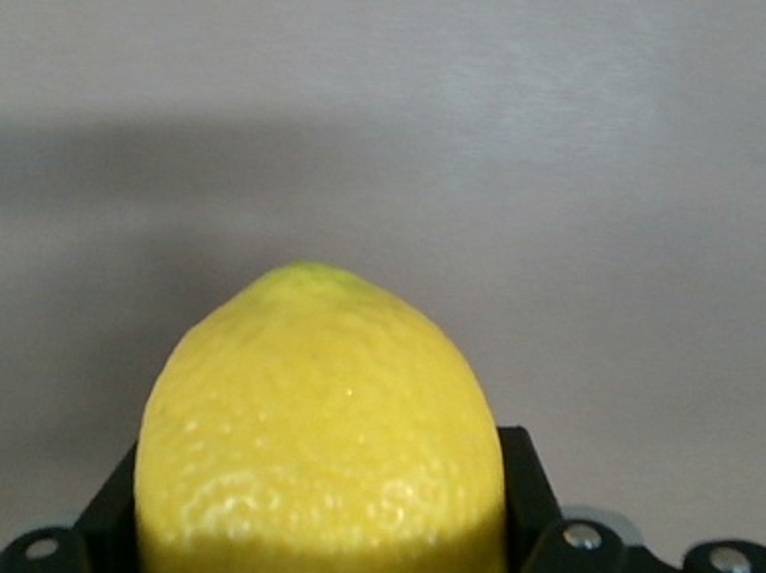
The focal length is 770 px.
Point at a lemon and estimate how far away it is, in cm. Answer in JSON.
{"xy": [322, 470], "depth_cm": 11.5}
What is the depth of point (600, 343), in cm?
28.3
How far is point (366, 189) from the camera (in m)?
0.273
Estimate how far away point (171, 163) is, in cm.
26.7
